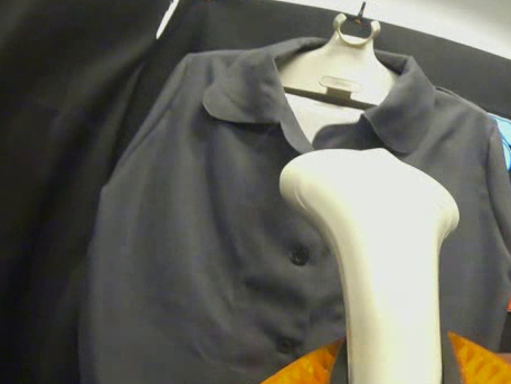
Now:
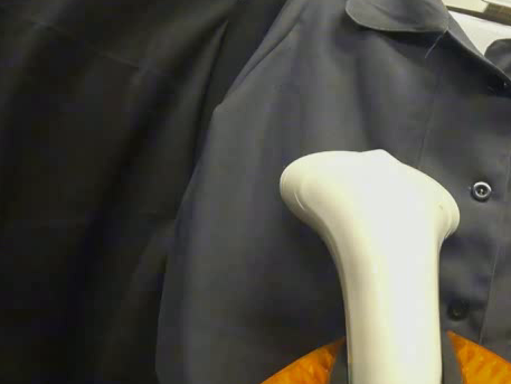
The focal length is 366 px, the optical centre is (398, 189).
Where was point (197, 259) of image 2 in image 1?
[97, 303]
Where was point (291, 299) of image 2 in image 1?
[162, 334]
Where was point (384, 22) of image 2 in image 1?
[231, 113]
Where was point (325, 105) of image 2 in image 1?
[183, 187]
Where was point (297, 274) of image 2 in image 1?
[165, 316]
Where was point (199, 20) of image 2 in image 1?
[117, 62]
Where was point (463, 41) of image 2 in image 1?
[289, 132]
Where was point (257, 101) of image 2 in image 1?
[134, 183]
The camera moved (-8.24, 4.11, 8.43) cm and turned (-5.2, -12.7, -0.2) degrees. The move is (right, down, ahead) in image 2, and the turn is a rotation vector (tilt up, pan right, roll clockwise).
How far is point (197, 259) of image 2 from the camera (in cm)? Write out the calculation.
Match in image 1: (97, 303)
Lens distortion: too large to triangulate
Estimated depth ≈ 21.5 cm
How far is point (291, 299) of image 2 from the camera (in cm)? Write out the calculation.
Match in image 1: (162, 334)
Lens distortion: too large to triangulate
Estimated depth ≈ 23.8 cm
